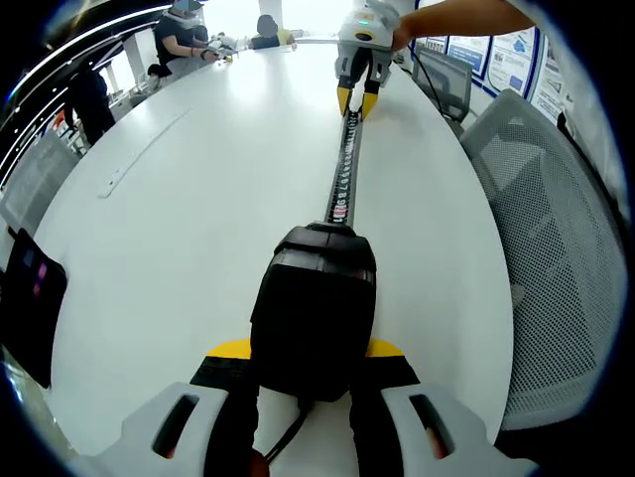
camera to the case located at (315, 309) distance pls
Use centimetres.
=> 6.5 cm
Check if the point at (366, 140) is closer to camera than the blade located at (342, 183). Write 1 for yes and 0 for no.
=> 0
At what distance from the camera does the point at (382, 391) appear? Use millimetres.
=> 59 mm
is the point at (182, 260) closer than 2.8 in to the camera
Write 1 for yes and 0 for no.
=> 0
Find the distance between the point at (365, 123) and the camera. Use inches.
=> 11.5 in
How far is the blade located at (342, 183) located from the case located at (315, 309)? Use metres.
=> 0.164 m
